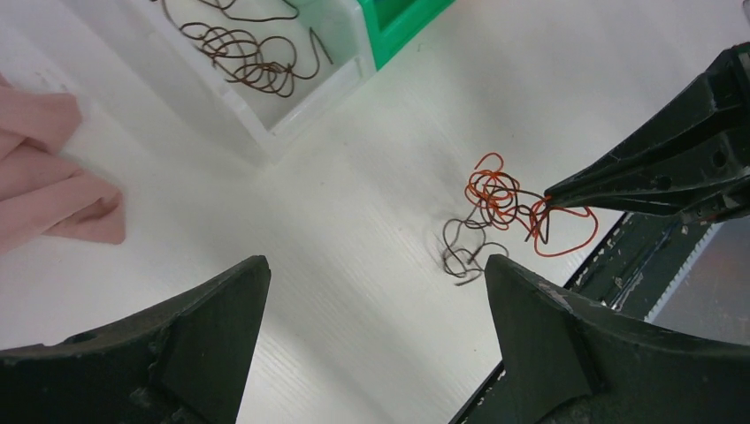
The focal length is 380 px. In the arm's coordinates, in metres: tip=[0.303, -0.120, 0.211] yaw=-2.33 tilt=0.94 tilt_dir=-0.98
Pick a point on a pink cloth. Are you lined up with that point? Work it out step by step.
Pink cloth: pixel (58, 202)
Going straight down, the gripper lands at: (312, 238)
Gap right in the picture ≈ -0.173 m
Gap up in the picture ≈ 0.029 m
Picture right, in the arm's axes = (cos(yaw), sin(yaw)) = (cos(-2.33), sin(-2.33)) = (-0.688, -0.725)
Picture up, in the arm's axes = (-sin(yaw), cos(yaw)) = (0.725, -0.688)
Move = gap right * picture right + gap up * picture up = -0.173 * (-0.688, -0.725) + 0.029 * (0.725, -0.688) = (0.140, 0.105) m
Target = tip + move = (0.303, -0.120) + (0.140, 0.105) = (0.443, -0.015) m
Length of the move = sqrt(0.140^2 + 0.105^2) = 0.175 m
Lined up (within 0.02 m)? 0.175 >= 0.02, so no
